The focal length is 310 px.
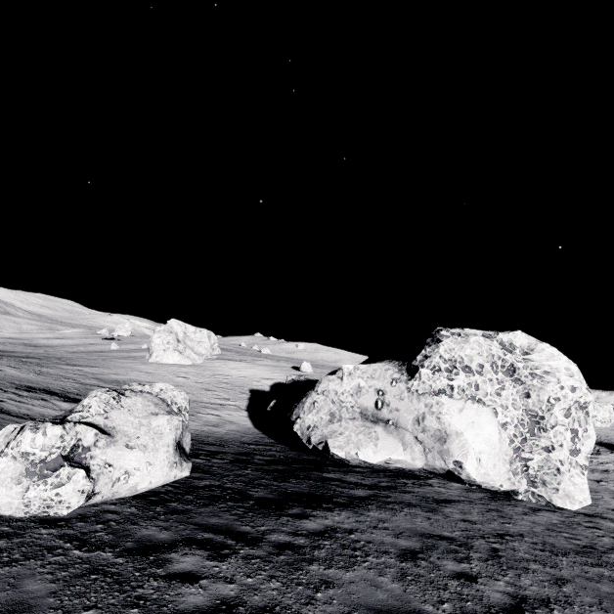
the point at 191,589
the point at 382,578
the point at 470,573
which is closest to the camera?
the point at 191,589

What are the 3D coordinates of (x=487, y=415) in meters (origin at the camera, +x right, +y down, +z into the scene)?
(7.60, 4.61, 13.18)

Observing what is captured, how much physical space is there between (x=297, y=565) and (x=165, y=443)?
494 centimetres

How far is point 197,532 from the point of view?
6.89 metres

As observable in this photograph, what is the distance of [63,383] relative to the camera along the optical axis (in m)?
27.0

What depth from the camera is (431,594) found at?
5.95 meters

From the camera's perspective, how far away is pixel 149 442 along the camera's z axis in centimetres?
863

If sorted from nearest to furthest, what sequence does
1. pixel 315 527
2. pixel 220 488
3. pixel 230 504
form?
pixel 315 527 → pixel 230 504 → pixel 220 488

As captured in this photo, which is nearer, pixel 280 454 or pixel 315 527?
pixel 315 527

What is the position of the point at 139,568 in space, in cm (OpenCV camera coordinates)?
(-286, 449, 531)

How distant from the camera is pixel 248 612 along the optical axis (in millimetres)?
4711

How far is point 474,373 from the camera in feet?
46.1

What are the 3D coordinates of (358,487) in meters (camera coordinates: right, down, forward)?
(2.06, 7.30, 12.54)

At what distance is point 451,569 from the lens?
276 inches

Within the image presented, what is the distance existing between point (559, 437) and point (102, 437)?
53.2 feet

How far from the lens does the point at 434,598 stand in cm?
583

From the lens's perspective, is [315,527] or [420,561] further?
[315,527]

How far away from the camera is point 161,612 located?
443 centimetres

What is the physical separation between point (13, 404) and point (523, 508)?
2590 cm

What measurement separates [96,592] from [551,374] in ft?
52.4

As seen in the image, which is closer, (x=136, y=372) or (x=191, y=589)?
(x=191, y=589)

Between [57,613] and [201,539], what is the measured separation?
9.51 ft

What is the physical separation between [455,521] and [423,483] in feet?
14.6
